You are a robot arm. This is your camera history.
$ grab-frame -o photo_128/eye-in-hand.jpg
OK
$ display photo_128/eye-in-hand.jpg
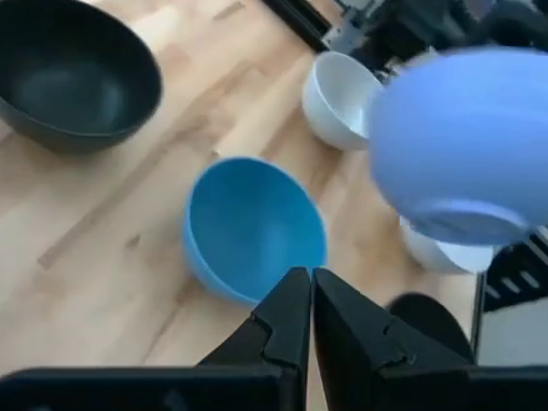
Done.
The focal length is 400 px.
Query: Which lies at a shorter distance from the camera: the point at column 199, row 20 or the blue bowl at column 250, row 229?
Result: blue bowl at column 250, row 229
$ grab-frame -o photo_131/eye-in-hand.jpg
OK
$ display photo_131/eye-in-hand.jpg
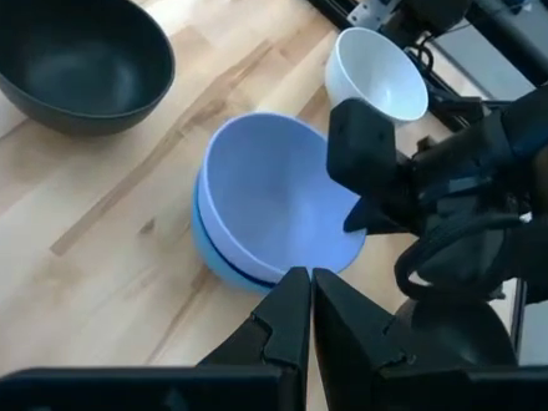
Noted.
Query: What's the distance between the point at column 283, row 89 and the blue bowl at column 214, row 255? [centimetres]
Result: 30.0
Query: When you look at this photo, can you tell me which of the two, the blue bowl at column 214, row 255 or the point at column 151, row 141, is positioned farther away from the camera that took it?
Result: point at column 151, row 141
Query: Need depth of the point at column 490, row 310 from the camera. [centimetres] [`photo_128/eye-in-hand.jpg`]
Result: 89.3
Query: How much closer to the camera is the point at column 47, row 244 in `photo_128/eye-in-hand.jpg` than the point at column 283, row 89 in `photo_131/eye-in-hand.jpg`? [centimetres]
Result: 19.8
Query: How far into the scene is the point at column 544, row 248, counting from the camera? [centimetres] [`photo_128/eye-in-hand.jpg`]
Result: 79.8
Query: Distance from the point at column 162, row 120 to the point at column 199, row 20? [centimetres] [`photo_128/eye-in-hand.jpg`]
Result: 19.6
